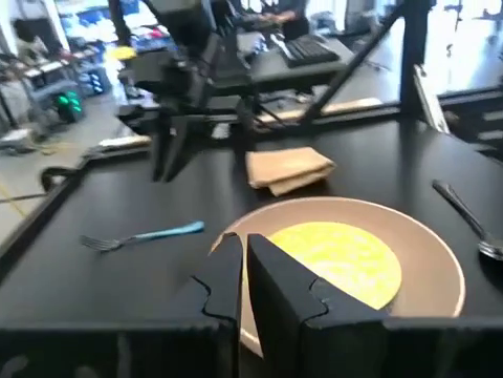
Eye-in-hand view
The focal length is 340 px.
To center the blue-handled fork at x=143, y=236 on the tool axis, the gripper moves 0.113 meters left and 0.170 meters down.
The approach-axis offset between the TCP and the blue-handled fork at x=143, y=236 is 0.337 meters.
